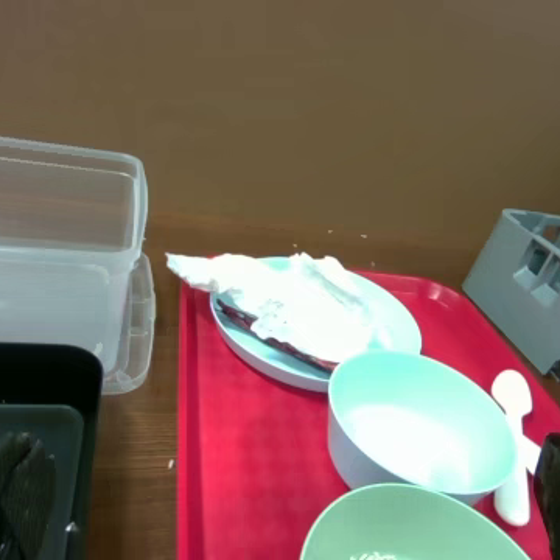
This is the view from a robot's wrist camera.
the green bowl seen at (x=399, y=520) left-right offset relative to the gripper	right: 5 centimetres
the green bowl seen at (x=399, y=520) up/down offset (gripper frame)	down: 15 centimetres
the green bowl seen at (x=399, y=520) forward separation from the gripper tips along the gripper's pointing direction	11 centimetres
